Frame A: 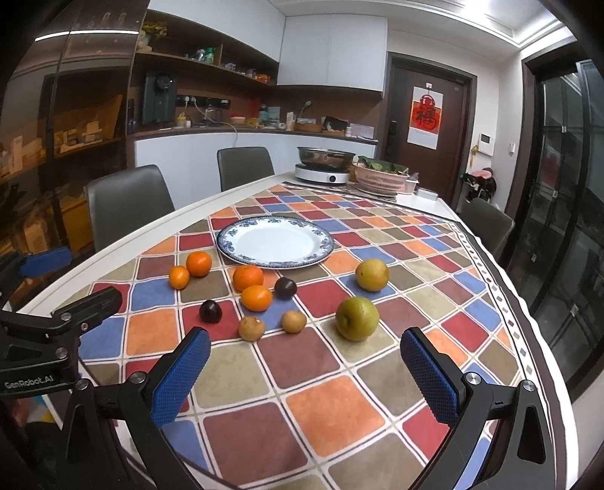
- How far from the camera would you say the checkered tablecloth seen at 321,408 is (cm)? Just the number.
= 17.6
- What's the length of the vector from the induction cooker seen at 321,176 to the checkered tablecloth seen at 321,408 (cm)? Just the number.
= 87.8
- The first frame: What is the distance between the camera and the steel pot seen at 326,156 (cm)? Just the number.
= 88.2
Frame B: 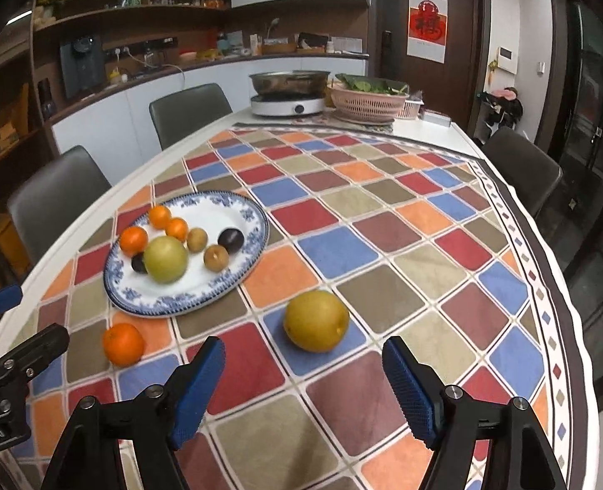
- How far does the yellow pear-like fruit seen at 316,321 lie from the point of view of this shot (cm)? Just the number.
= 17.4
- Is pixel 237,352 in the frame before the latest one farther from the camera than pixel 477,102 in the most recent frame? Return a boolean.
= False
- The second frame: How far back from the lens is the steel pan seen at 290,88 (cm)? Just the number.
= 67.0
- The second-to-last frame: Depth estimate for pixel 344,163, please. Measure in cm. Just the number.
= 92.5
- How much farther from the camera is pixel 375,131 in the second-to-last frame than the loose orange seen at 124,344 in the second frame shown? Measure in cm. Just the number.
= 180.9
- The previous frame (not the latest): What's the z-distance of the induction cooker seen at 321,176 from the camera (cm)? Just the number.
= 91.4
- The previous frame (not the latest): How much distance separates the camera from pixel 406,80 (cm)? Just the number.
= 175.0
